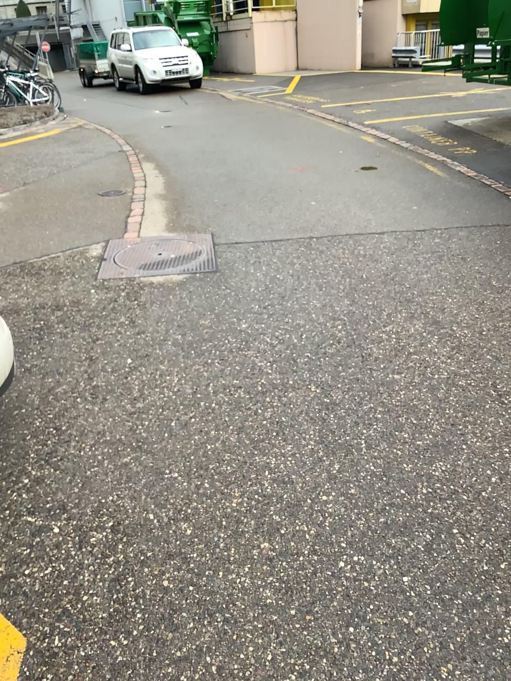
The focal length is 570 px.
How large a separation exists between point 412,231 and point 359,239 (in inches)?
17.9

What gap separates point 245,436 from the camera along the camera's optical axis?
2373 millimetres

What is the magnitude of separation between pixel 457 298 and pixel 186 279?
1.74 m

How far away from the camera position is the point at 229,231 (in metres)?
4.66

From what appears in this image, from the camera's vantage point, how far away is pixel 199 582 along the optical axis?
175cm

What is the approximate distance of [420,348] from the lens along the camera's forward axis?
9.70 ft

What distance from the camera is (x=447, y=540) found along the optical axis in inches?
73.1

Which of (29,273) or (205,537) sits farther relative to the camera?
(29,273)

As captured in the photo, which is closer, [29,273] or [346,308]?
[346,308]

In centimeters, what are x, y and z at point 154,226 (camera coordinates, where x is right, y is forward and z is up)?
(-85, 482, 91)

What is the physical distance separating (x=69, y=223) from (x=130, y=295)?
1678mm

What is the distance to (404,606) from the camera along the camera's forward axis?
1.65 metres

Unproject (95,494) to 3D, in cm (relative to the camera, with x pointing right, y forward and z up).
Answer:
(-58, 209, -59)

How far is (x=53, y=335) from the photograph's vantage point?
321cm

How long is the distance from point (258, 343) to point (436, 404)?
99 cm

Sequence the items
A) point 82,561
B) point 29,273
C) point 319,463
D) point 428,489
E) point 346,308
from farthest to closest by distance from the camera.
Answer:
point 29,273 → point 346,308 → point 319,463 → point 428,489 → point 82,561

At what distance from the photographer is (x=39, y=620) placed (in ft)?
5.44

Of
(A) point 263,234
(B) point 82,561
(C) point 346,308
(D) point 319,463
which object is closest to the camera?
(B) point 82,561

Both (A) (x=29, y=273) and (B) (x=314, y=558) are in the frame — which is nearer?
(B) (x=314, y=558)

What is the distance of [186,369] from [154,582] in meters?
1.24

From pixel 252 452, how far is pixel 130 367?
0.92 m

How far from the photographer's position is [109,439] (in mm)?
2385

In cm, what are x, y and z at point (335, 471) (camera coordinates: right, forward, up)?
(31, 218, -53)
